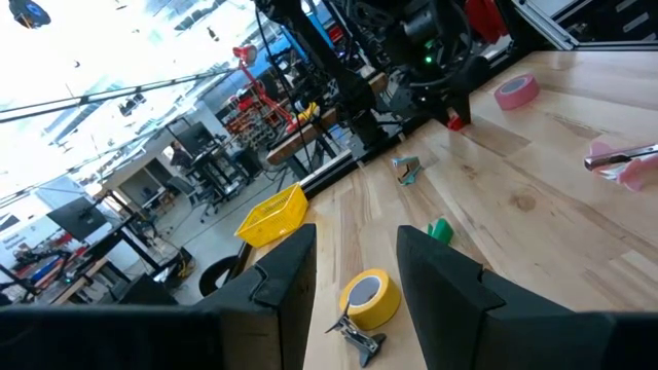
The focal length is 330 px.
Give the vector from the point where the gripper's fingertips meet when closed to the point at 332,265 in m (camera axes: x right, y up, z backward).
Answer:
(-0.009, -0.094, -0.379)

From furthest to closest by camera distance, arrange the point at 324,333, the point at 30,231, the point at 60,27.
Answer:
the point at 60,27
the point at 30,231
the point at 324,333

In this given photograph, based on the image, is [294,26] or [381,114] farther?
[381,114]

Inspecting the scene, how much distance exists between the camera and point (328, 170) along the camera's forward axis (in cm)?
81.4

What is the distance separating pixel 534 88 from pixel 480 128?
0.096 meters

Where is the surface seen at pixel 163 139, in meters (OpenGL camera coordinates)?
(-2.165, 0.637, -4.284)

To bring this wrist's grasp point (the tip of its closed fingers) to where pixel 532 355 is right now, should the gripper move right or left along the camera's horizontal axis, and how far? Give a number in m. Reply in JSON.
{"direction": "right", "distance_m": 0.018}

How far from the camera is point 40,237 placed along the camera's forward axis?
332.5 cm

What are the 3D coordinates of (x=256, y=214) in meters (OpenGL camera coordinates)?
(-0.179, -0.061, -0.794)

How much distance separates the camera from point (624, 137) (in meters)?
0.333

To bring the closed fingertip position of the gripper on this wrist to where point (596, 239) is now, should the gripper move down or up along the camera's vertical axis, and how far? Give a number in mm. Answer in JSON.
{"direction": "down", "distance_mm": 22}

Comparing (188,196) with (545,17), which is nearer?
(545,17)

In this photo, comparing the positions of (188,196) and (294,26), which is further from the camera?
(188,196)

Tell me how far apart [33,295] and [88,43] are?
8.929 ft

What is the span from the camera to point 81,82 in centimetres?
381.6

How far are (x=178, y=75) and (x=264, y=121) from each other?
1207 millimetres

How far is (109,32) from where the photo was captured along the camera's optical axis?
3793mm

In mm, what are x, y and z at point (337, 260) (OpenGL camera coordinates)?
(9, -106, -489)

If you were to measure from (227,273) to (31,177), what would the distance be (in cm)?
414.5

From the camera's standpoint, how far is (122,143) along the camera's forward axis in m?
4.110

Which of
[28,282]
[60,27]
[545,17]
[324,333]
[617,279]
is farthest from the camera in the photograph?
[60,27]

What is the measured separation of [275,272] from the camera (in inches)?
2.85

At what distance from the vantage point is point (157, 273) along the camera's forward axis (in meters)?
3.748

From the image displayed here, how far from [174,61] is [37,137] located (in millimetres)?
1717

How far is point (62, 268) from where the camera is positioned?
3.122 metres

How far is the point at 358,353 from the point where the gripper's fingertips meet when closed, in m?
0.260

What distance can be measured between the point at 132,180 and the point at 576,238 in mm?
4693
